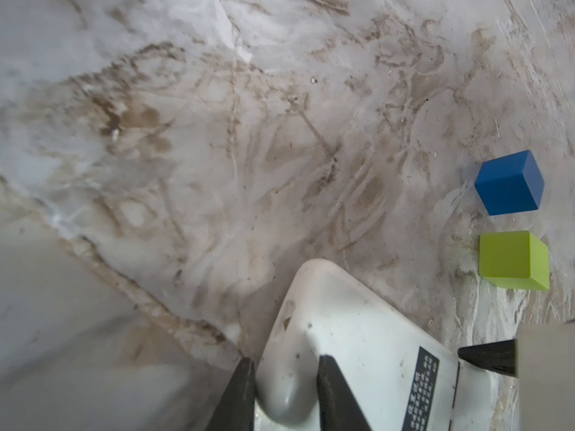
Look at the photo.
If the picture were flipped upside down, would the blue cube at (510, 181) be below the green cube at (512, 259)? yes
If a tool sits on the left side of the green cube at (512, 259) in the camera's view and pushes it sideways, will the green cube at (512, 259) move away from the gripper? yes
